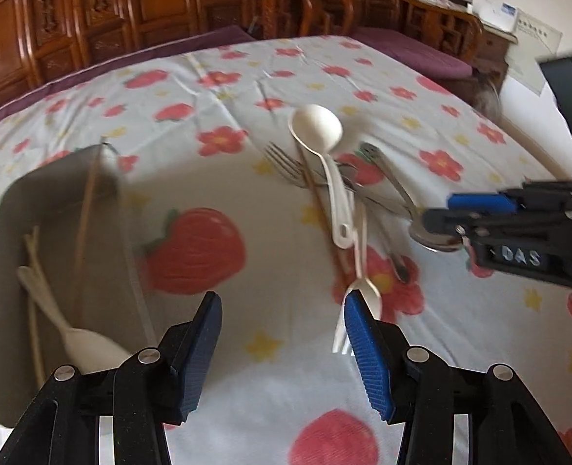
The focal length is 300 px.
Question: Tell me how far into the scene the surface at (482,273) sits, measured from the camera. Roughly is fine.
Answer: 208mm

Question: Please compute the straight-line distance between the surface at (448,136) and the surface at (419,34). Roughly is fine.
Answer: 1222mm

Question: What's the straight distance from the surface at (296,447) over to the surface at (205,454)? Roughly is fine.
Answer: 51mm

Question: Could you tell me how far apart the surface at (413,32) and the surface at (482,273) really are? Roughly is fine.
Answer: 1462mm

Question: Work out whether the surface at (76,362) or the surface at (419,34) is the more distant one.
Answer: the surface at (419,34)

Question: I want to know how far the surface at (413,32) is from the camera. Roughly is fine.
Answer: 1146mm

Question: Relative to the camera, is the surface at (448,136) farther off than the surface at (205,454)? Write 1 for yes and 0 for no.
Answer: 1

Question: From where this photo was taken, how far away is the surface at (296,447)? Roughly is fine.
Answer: 134mm

